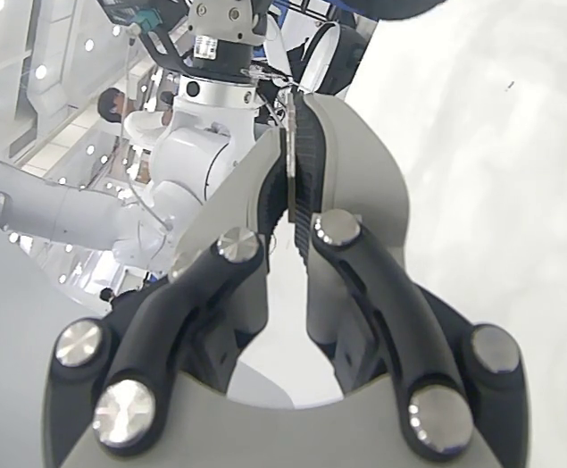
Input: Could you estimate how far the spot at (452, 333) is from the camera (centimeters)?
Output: ~8.0 centimeters
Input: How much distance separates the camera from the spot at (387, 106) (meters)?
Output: ~0.622 meters
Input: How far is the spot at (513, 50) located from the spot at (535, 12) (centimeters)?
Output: ~4.0 centimeters
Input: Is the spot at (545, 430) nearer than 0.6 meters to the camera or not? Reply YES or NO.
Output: YES
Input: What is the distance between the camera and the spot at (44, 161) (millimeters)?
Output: ~5352 millimeters
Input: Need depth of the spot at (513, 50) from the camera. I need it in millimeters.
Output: ~389 millimeters
